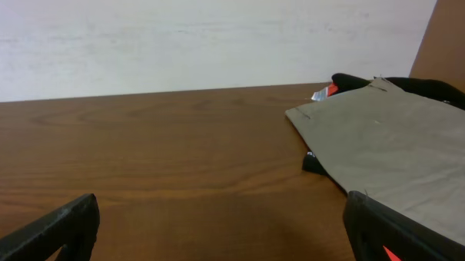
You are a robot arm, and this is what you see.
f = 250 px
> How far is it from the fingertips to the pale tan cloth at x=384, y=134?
37.9 centimetres.
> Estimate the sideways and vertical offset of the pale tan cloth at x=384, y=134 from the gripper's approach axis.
Right by 25.0 centimetres, down by 10.3 centimetres.
